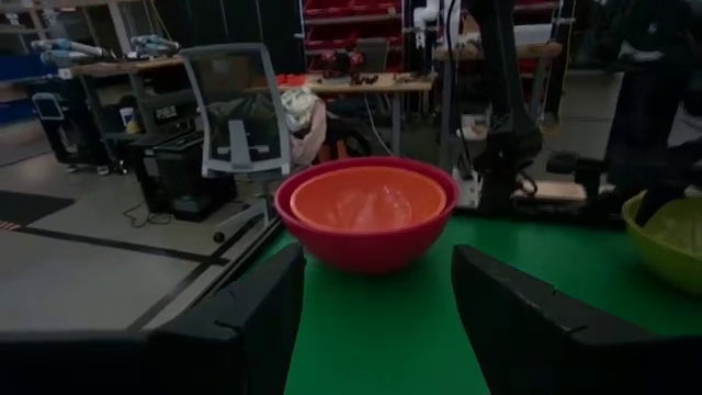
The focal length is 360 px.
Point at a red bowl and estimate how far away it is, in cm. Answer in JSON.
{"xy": [368, 247], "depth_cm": 41.1}
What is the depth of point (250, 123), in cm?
191.3
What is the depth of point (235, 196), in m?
2.80
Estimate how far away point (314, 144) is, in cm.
203.5
